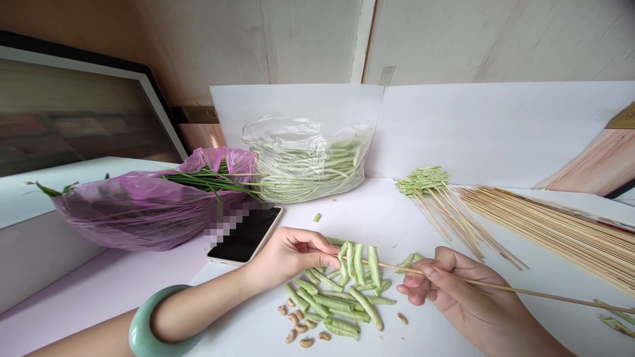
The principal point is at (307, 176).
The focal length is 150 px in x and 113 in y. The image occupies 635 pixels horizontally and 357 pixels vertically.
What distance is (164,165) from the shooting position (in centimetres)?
35.8

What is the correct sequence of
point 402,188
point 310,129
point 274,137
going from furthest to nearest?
point 402,188
point 274,137
point 310,129

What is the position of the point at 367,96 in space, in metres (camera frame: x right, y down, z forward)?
(0.164, -0.291, 0.422)

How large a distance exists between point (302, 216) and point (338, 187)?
0.427 feet

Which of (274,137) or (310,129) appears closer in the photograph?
(310,129)

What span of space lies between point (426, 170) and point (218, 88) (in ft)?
2.170

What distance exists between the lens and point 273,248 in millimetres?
180

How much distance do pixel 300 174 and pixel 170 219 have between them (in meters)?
0.245

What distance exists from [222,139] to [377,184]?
603 millimetres

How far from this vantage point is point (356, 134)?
37.3 cm

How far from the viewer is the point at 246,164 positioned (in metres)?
0.358

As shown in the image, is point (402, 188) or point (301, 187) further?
point (402, 188)

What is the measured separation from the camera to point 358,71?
400 millimetres

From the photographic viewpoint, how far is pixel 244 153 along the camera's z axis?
1.139ft

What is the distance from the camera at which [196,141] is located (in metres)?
0.609

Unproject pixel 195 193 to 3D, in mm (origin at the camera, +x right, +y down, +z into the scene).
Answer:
(-171, 35, 235)

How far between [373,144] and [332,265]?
45.1 cm

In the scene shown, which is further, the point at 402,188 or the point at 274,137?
the point at 402,188

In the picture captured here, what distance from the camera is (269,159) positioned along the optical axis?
0.362 m

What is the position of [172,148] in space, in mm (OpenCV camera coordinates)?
(-507, -137, 576)

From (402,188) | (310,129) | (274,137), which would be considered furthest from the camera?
(402,188)

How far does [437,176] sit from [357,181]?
0.188m

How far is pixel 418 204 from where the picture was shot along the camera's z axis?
0.397 metres
